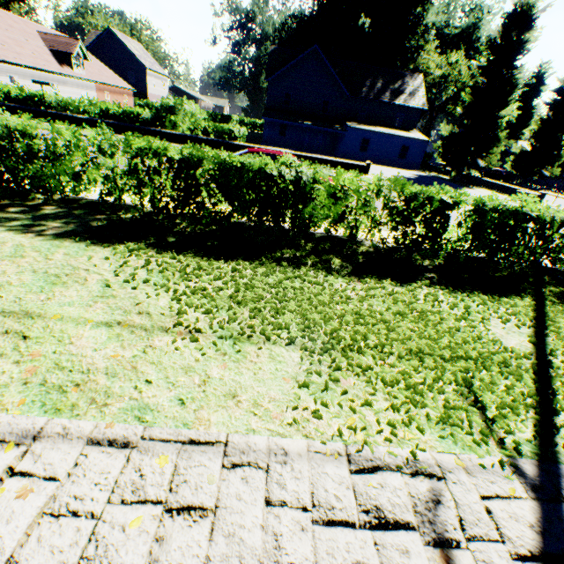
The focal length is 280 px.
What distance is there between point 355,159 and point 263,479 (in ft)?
125

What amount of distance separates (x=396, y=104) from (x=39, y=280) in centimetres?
4323

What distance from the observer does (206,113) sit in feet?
108

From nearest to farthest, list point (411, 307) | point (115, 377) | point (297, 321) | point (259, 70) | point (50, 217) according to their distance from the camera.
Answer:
point (115, 377)
point (297, 321)
point (411, 307)
point (50, 217)
point (259, 70)

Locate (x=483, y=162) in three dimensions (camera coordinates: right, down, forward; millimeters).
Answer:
(21031, -12472, 29453)

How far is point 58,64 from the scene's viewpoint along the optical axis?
29.4 m

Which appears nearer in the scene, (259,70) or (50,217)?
(50,217)

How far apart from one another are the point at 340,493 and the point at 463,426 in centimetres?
164

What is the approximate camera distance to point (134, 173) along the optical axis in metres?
6.15

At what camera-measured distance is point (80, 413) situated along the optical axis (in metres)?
2.57

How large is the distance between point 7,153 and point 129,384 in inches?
260

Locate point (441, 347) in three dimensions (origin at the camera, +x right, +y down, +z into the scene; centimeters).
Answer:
(242, 99, 427)

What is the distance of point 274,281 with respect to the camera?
5.14 m

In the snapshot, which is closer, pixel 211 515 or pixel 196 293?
pixel 211 515

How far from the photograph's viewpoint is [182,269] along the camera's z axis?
196 inches

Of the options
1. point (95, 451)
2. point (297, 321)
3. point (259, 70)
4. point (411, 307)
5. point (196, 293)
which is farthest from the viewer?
point (259, 70)

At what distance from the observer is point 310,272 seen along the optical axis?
5.81 meters

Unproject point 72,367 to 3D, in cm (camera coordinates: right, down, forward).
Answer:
(-221, 91, 298)

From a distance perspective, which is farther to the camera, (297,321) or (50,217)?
(50,217)

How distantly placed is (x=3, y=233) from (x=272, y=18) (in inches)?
3339

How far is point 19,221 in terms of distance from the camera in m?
5.79

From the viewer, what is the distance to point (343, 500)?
228 centimetres

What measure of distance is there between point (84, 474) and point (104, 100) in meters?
47.8
